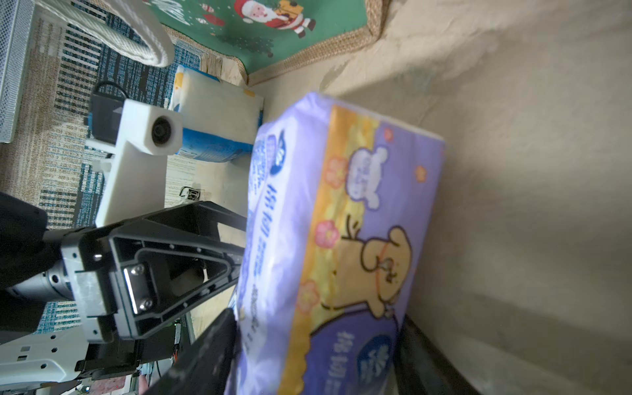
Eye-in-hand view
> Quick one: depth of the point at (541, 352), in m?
0.068 m.
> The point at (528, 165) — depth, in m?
0.076 m.
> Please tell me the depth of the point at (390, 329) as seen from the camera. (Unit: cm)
7.8 cm.
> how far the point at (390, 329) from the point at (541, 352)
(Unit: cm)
4.4 cm.
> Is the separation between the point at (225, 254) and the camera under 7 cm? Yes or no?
No.
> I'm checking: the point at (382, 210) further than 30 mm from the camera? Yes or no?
Yes.
